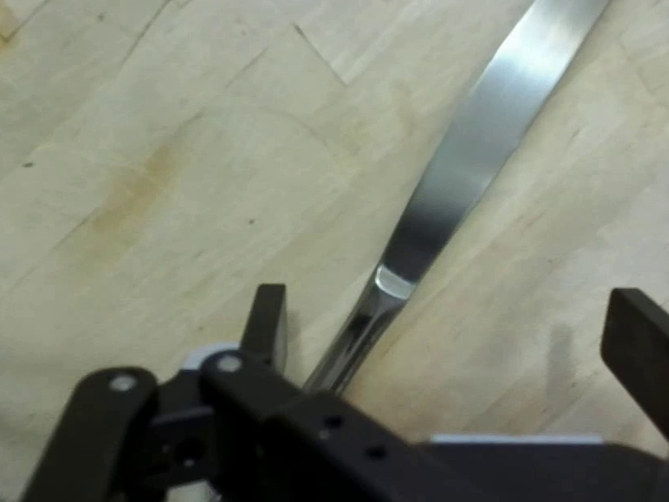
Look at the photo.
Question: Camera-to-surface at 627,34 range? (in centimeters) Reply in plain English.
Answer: It's roughly 18.7 centimeters from the lens.

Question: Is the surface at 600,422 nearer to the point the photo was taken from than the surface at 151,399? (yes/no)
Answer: No

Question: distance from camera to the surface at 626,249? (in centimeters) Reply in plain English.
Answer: Approximately 20.7 centimeters.

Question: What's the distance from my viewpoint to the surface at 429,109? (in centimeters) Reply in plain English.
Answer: That's 18.3 centimeters.

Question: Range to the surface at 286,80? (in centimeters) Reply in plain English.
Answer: Approximately 17.3 centimeters.

